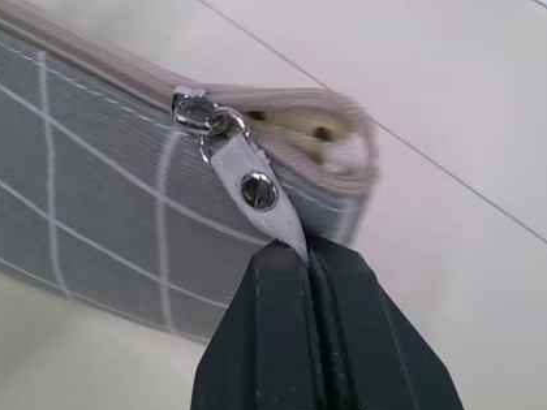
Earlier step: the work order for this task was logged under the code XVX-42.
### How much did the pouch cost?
The photo doesn't show the price, so I can't tell.

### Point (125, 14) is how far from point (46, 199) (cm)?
20.5

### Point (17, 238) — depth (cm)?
16.4

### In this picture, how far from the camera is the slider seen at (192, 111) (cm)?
9.8

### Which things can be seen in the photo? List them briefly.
Grey checked zippered pouch, zipper pull, black gripper, white surface

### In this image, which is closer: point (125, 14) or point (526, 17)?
point (125, 14)

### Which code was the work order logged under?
XVX-42

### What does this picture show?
A black gripper is pinching the pale pull tab of a zipper on a grey pouch with white grid lines, above a white surface.

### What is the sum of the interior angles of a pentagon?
540 degrees

